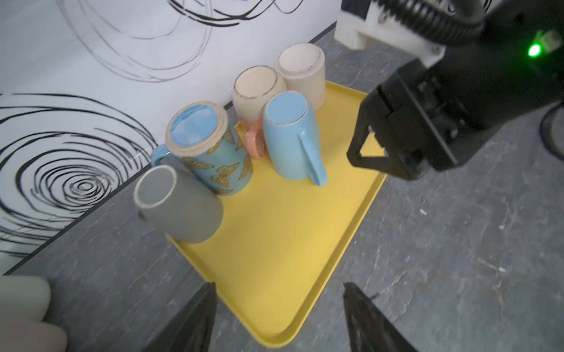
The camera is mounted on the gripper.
Question: Which side of the blue mug at (x=288, y=116) is the inner side, facing the butterfly mug at (x=202, y=141), in the image, left or right?
Answer: Left.

Question: Suppose the robot is aiming for the grey mug at (x=179, y=206) but is positioned above the blue mug at (x=288, y=116) by mistake. To fix this, should it move left or right?
Answer: Left.

Question: Suppose the image is mirrored top-to-bottom; is the butterfly mug at (x=202, y=141) then positioned lower in it than the grey mug at (x=179, y=206)?
Answer: Yes.

